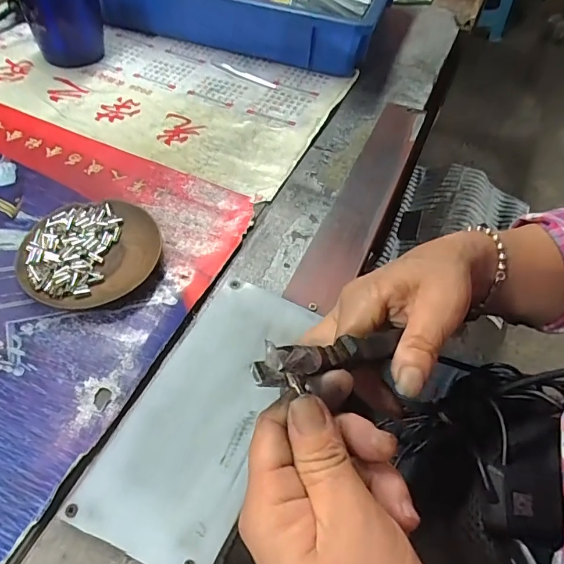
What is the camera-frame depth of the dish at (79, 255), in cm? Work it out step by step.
Opposite edges: (16, 254), (161, 254)
Actual size across the line of sight ~ 12.4 cm
Size in pixels = 161 - 16 = 145 px
Focal length ~ 450 px
Distance = focal length * actual size / size in pixels = 450 * 12.4 / 145 = 38.5 cm
